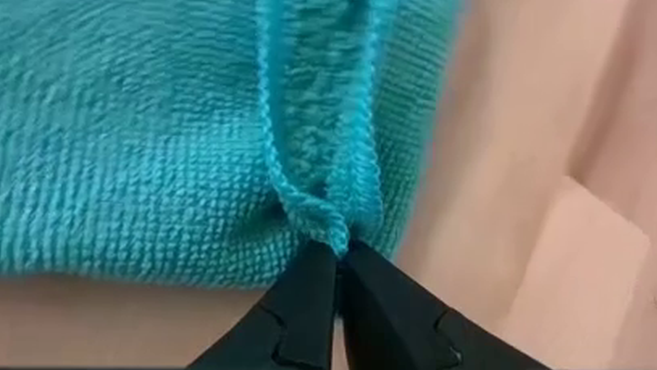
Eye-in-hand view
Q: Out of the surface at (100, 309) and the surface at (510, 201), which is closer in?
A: The surface at (100, 309).
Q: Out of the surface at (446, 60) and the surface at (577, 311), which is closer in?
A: The surface at (446, 60).
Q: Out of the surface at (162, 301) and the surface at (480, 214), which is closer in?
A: The surface at (162, 301).
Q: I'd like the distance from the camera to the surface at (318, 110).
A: 11.3 centimeters.
